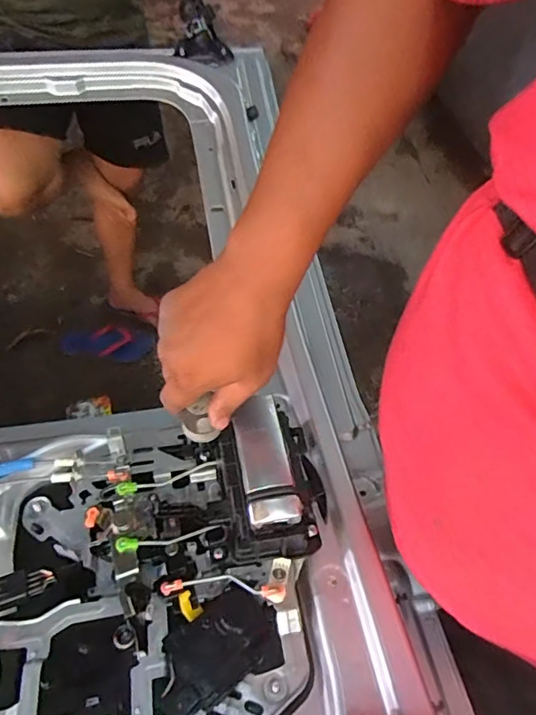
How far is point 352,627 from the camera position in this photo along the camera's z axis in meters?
0.440

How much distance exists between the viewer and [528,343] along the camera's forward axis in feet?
0.833

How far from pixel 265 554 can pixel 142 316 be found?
139.2cm

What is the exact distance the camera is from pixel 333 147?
0.368 meters

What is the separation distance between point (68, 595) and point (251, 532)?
178mm

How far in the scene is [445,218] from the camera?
1.875m

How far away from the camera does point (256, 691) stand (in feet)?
1.361

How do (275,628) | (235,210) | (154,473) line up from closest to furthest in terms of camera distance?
(275,628) → (154,473) → (235,210)

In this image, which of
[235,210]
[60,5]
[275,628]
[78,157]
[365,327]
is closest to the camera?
[275,628]

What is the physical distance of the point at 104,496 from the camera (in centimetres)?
51.5

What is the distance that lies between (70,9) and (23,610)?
1.095 metres

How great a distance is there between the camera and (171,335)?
409 millimetres

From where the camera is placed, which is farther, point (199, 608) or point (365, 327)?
point (365, 327)

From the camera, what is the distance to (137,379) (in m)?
1.654

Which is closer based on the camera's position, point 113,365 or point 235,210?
point 235,210

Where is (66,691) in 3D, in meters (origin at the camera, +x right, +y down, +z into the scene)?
(-0.159, 0.264, 0.404)

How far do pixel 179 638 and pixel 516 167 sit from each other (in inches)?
16.30

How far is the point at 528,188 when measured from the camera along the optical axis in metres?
0.246

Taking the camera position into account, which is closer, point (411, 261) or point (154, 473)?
point (154, 473)

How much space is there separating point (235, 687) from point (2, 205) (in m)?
0.960

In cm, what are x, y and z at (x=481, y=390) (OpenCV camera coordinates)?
(10.8, 1.7, 26.9)

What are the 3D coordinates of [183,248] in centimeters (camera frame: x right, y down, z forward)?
(-30.4, -38.9, 190.7)

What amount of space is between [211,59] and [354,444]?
28.21 inches
